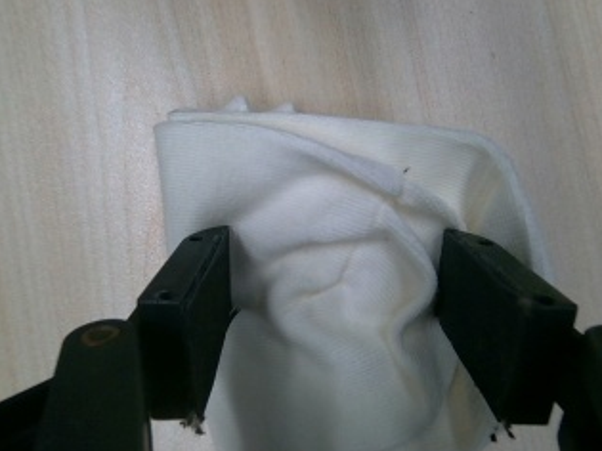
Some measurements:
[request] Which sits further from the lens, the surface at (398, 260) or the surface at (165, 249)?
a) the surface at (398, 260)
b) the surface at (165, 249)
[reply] b
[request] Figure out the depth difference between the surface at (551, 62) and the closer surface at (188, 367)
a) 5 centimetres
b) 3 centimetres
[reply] a
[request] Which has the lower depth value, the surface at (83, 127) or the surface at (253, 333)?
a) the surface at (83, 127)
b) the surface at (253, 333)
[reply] b
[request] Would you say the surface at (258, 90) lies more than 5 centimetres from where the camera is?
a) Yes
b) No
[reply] a
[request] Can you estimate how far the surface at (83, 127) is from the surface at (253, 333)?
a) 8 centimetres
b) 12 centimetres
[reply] a
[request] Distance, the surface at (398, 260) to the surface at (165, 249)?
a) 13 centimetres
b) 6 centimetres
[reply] b
